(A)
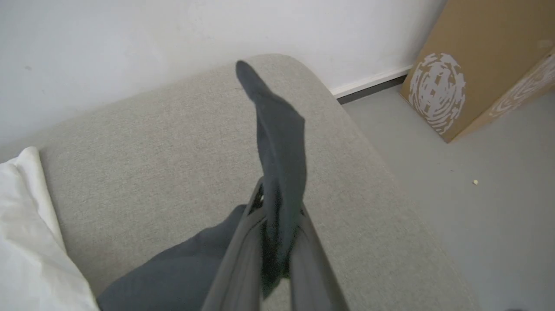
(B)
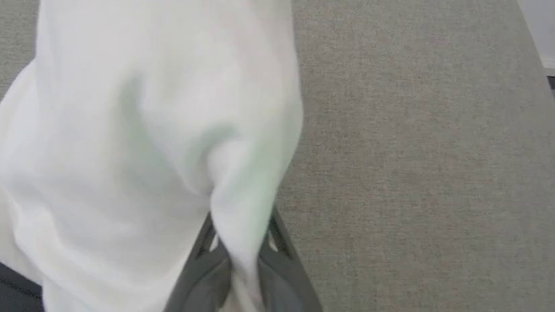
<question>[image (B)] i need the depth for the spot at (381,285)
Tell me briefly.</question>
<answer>18.1cm.</answer>
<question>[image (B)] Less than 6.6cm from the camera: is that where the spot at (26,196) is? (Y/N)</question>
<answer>N</answer>
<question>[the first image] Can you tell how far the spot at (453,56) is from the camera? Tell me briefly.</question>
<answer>53.2cm, roughly.</answer>
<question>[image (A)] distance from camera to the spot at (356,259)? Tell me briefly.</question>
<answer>Approximately 20.0cm.</answer>
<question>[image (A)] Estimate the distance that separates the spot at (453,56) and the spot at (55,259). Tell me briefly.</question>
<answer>About 83.5cm, straight-line.</answer>
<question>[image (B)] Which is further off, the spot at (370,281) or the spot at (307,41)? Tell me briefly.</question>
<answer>Probably the spot at (307,41).</answer>
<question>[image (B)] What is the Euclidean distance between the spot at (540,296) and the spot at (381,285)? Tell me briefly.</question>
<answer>Estimated: 10.2cm.</answer>
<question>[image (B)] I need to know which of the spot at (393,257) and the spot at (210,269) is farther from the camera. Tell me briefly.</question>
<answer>I'd go with the spot at (393,257).</answer>
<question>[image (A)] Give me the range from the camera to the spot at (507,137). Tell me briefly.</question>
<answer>Roughly 62.8cm.</answer>
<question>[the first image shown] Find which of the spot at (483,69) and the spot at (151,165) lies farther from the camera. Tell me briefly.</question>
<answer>The more distant is the spot at (483,69).</answer>
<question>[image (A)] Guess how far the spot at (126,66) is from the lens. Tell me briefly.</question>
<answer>It's roughly 40.8cm from the lens.</answer>
